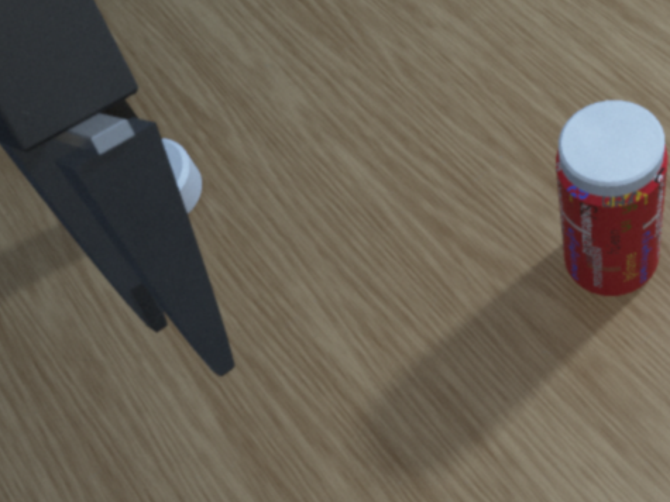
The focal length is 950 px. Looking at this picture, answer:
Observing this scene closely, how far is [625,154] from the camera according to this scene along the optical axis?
0.553 metres

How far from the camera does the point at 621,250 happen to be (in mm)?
606

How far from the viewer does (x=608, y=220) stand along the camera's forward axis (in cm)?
57.6

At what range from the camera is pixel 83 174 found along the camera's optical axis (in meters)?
0.296

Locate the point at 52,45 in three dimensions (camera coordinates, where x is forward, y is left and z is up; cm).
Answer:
(30.4, 8.7, 6.3)

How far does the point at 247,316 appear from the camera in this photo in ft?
2.423

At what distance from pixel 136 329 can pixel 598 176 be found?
0.388 metres

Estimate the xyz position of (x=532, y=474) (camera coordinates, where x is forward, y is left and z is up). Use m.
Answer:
(0.622, -0.131, -0.149)

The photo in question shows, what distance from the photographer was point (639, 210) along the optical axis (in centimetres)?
57.0

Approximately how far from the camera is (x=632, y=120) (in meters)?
0.563

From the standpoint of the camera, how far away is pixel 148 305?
400 millimetres

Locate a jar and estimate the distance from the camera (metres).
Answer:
(611, 196), 0.560 metres
